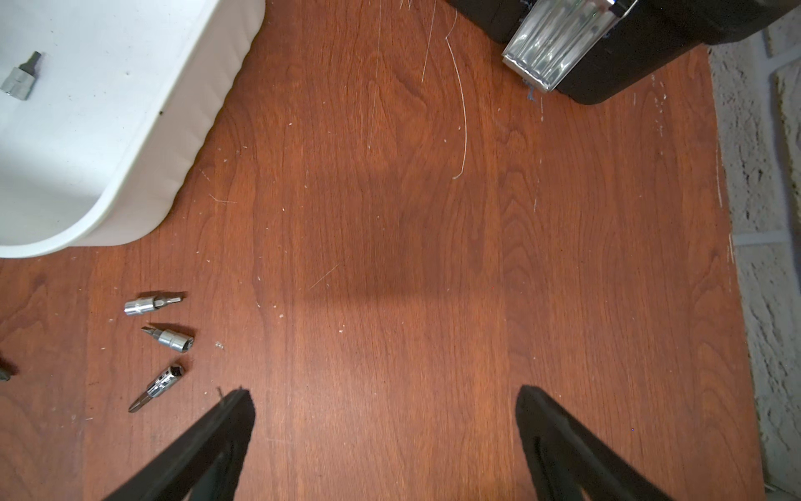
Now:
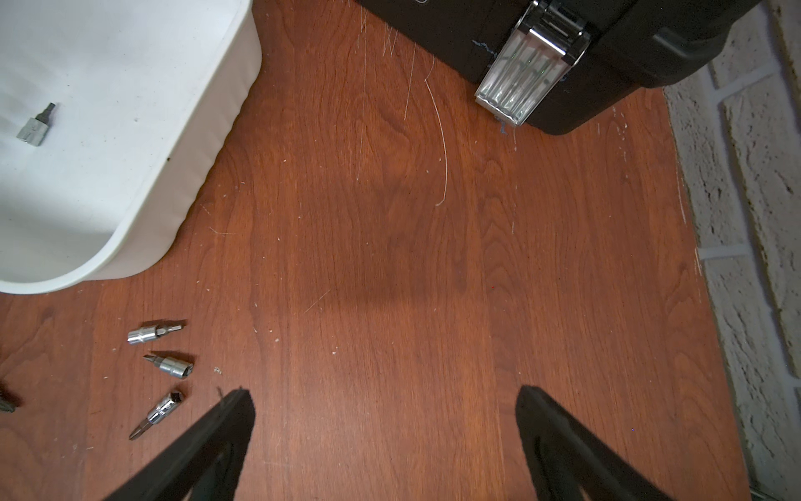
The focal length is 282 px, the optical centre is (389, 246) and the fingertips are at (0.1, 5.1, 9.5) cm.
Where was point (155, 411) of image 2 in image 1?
[154, 384]
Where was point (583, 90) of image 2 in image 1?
[628, 49]
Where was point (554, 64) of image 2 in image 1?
[600, 15]
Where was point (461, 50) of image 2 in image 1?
[489, 2]
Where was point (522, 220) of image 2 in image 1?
[545, 197]
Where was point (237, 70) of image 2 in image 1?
[237, 18]
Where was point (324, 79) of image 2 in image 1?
[334, 33]
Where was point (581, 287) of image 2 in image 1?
[604, 271]
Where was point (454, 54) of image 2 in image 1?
[481, 6]
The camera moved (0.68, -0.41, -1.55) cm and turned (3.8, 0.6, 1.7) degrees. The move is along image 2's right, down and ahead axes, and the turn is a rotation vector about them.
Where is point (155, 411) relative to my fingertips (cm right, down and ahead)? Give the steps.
Match in image 1: (154, 384)
Lens distortion: small
With the camera's turn undone = (154, 384) rotated by (-3.8, -0.6, -1.7) degrees = (145, 417)
Shift in x = 145 − 155 = -10 px
Pixels from centre = 145 − 389 = -244 px
Depth = (focal length × move right − pixels from centre × move ahead) / shift = (282 × 0.68 − (-244) × (-1.55)) / (-10) = (191.76 − 378.2) / (-10) = -186.44 / (-10) = 18.6 cm
Right of the camera ≈ -15.5 cm
Down from the camera ≈ 10.2 cm
From the fingertips = (right, down, depth) − fingertips = (-15.5, 10.2, 18.6) − (0.1, 5.1, 9.5) = (-15.6, 5.1, 9.1) cm
Is that point where the fingertips would close? no
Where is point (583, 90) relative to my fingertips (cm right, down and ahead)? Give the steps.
Match in image 1: (628, 49)
Lens distortion: small
With the camera's turn undone = (628, 49) rotated by (-3.8, -0.6, -1.7) degrees = (608, 71)
Shift in x = 608 − 583 = 25 px
Pixels from centre = 608 − 389 = 219 px
Depth = (focal length × move right − pixels from centre × move ahead) / shift = (282 × 0.68 − 219 × (-1.55)) / 25 = (191.76 − (-339.45)) / 25 = 531.21 / 25 = 21.2 cm
Right of the camera ≈ 14.7 cm
Down from the camera ≈ -11.0 cm
From the fingertips = (right, down, depth) − fingertips = (14.7, -11.0, 21.2) − (0.1, 5.1, 9.5) = (14.6, -16.1, 11.7) cm
Is that point where the fingertips would close? no
